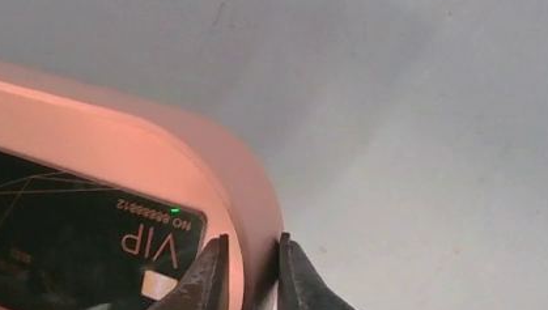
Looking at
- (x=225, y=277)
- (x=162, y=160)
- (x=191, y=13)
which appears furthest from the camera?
(x=191, y=13)

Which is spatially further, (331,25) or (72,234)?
(331,25)

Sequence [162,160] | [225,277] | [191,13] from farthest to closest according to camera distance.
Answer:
[191,13] → [162,160] → [225,277]

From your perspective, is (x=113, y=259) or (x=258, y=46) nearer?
(x=113, y=259)

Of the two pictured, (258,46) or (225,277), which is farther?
(258,46)

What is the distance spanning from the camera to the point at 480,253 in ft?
0.774

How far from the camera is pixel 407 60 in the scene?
225 mm

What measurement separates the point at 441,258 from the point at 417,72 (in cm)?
7.7

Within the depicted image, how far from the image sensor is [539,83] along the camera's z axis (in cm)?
22.9

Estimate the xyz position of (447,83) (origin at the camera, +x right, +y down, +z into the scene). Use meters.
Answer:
(0.069, -0.028, 0.227)

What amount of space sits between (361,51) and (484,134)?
0.060 meters

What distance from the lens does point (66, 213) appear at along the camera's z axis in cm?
17.4

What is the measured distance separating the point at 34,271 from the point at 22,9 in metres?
0.100

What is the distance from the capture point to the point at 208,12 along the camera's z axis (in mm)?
218

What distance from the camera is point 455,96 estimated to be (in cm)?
22.7

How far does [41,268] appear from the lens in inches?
7.03

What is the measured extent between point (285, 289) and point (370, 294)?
0.454 ft

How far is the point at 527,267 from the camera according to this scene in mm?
238

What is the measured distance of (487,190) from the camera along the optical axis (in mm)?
233

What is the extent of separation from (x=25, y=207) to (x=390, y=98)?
140 millimetres

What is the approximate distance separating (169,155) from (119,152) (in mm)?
16

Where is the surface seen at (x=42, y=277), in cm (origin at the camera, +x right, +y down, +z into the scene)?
(-7.5, 4.0, 17.9)

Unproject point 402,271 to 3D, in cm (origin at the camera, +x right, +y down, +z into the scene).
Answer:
(5.4, 4.9, 23.5)
